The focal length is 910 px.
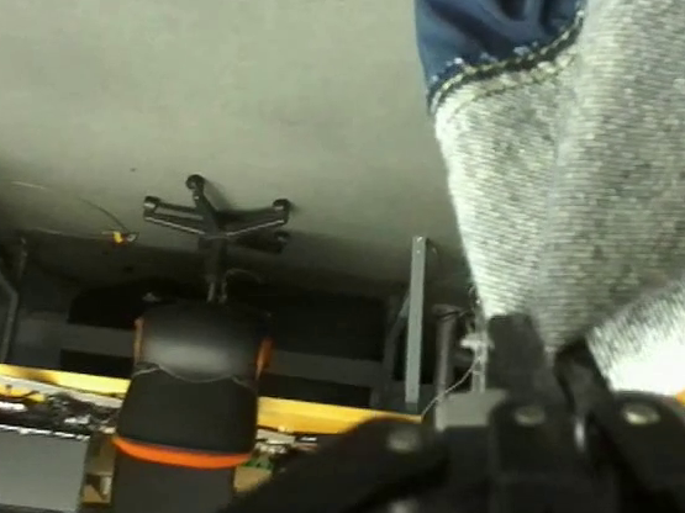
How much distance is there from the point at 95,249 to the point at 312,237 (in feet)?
4.051

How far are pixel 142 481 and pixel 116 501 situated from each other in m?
0.150

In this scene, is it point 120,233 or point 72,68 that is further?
point 120,233

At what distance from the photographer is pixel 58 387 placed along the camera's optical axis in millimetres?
3487

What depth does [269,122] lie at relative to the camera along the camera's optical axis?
3.133 metres

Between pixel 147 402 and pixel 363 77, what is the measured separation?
4.531 feet

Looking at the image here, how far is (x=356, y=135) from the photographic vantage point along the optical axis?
10.278 ft

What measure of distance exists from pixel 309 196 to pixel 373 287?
107.3 cm

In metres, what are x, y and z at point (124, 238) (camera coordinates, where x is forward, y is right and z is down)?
(4.411, -1.057, -0.087)

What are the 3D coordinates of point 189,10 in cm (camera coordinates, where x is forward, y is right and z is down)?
(256.1, -43.0, -69.3)

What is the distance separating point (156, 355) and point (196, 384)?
0.180 metres

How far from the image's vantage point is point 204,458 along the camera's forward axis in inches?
124.46

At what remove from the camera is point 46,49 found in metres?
2.864

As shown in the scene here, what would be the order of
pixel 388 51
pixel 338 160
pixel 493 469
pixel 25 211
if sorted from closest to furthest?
pixel 493 469 < pixel 388 51 < pixel 338 160 < pixel 25 211

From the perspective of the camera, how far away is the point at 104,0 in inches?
101.42

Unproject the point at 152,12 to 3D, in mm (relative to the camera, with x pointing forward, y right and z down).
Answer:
(2599, -542, -696)

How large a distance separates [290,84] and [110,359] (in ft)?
7.697

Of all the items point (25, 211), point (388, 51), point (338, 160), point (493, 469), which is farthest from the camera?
point (25, 211)

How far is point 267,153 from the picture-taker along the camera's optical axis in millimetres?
3363

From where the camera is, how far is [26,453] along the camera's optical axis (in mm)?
4012

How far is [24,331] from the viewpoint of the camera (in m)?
4.740

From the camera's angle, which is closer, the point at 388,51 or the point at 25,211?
the point at 388,51

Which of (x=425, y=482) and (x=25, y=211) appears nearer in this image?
(x=425, y=482)
